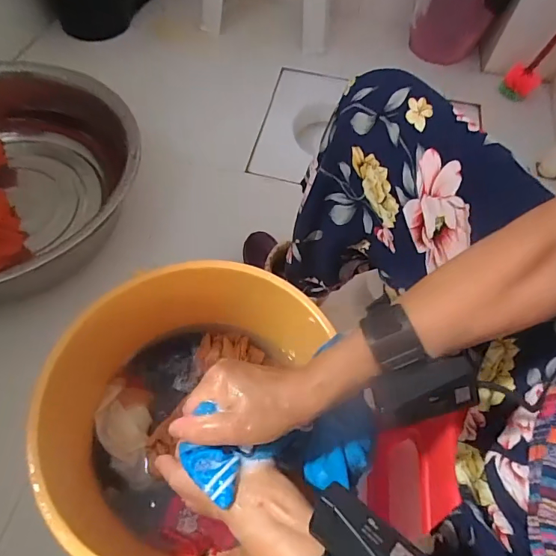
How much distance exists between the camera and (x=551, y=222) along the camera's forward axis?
297 millimetres

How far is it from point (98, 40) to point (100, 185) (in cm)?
80.7

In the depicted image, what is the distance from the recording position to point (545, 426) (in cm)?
33.0

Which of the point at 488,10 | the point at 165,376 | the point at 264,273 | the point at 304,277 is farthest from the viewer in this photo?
the point at 488,10

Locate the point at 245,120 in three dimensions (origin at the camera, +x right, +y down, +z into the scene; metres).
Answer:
(-0.137, -0.662, 1.755)

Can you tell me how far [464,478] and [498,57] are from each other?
4.367 ft

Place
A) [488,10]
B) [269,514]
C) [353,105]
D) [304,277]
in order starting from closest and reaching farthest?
[269,514] < [353,105] < [304,277] < [488,10]

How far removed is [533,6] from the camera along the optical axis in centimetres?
117.4

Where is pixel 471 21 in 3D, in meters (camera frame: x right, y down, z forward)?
(0.535, -0.713, 1.182)

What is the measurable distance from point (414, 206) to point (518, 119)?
1.01 m

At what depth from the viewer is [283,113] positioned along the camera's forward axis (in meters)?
1.22

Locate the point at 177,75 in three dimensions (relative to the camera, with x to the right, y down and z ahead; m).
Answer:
(-0.382, -0.772, 1.579)

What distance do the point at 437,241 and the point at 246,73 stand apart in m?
1.40

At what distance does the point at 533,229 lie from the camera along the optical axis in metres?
0.31

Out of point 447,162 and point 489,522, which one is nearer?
point 489,522

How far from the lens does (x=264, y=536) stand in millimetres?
307

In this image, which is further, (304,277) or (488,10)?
(488,10)

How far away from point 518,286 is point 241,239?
2.730 feet

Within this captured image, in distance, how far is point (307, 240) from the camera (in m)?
0.58

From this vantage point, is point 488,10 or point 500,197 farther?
point 488,10

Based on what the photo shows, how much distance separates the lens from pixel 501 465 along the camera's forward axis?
13.98 inches

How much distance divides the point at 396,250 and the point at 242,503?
0.30m

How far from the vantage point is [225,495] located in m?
0.32
